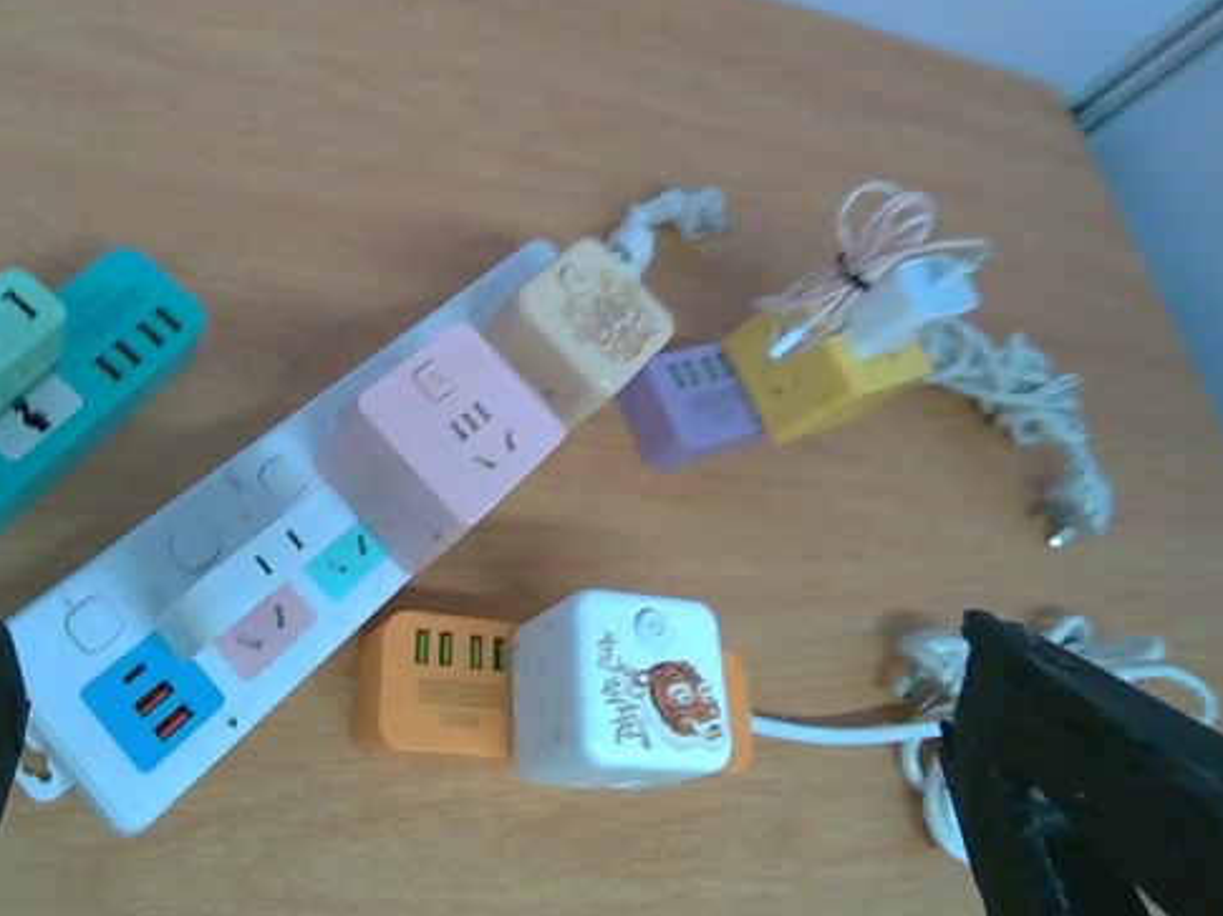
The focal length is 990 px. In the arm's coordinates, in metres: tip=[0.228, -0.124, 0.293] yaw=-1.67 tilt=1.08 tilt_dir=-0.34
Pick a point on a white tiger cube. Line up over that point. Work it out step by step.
White tiger cube: pixel (616, 672)
Spot straight below the gripper: (115, 867)
Gap right in the picture ≈ 0.134 m
Gap up in the picture ≈ 0.057 m
Picture right, in the arm's axes = (cos(yaw), sin(yaw)) = (cos(-1.67), sin(-1.67)) = (-0.099, -0.995)
Picture up, in the arm's axes = (-sin(yaw), cos(yaw)) = (0.995, -0.099)
Move = gap right * picture right + gap up * picture up = 0.134 * (-0.099, -0.995) + 0.057 * (0.995, -0.099) = (0.043, -0.139) m
Target = tip + move = (0.228, -0.124) + (0.043, -0.139) = (0.271, -0.263) m
Distance to move = sqrt(0.043^2 + (-0.139)^2) = 0.145 m
Lined up before moving (within 0.02 m)? 0.145 >= 0.02, so no
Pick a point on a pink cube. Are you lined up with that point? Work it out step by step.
Pink cube: pixel (447, 432)
Spot straight below the gripper: (115, 867)
Gap right in the picture ≈ 0.073 m
Gap up in the picture ≈ 0.130 m
Picture right, in the arm's axes = (cos(yaw), sin(yaw)) = (cos(-1.67), sin(-1.67)) = (-0.099, -0.995)
Picture up, in the arm's axes = (-sin(yaw), cos(yaw)) = (0.995, -0.099)
Move = gap right * picture right + gap up * picture up = 0.073 * (-0.099, -0.995) + 0.130 * (0.995, -0.099) = (0.122, -0.086) m
Target = tip + move = (0.228, -0.124) + (0.122, -0.086) = (0.350, -0.210) m
Distance to move = sqrt(0.122^2 + (-0.086)^2) = 0.149 m
Lined up (within 0.02 m)? 0.149 >= 0.02, so no
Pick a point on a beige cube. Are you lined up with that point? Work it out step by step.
Beige cube: pixel (583, 326)
Spot straight below the gripper: (115, 867)
Gap right in the picture ≈ 0.129 m
Gap up in the picture ≈ 0.188 m
Picture right, in the arm's axes = (cos(yaw), sin(yaw)) = (cos(-1.67), sin(-1.67)) = (-0.099, -0.995)
Picture up, in the arm's axes = (-sin(yaw), cos(yaw)) = (0.995, -0.099)
Move = gap right * picture right + gap up * picture up = 0.129 * (-0.099, -0.995) + 0.188 * (0.995, -0.099) = (0.174, -0.147) m
Target = tip + move = (0.228, -0.124) + (0.174, -0.147) = (0.402, -0.271) m
Distance to move = sqrt(0.174^2 + (-0.147)^2) = 0.228 m
Lined up (within 0.02 m)? 0.228 >= 0.02, so no
